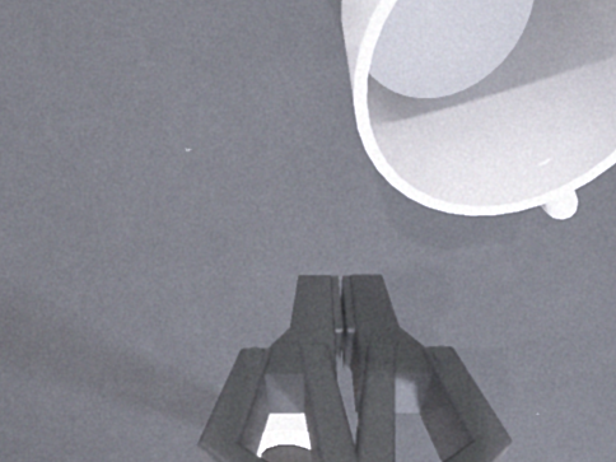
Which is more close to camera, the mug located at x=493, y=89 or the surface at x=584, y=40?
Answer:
the surface at x=584, y=40
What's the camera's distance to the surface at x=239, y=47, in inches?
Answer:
7.7 inches
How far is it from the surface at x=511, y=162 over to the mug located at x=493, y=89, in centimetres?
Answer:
5.4 centimetres
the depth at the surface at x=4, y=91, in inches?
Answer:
8.3 inches
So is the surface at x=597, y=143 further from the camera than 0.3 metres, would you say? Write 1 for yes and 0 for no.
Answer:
0
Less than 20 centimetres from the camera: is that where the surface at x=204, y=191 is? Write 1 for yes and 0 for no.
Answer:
0
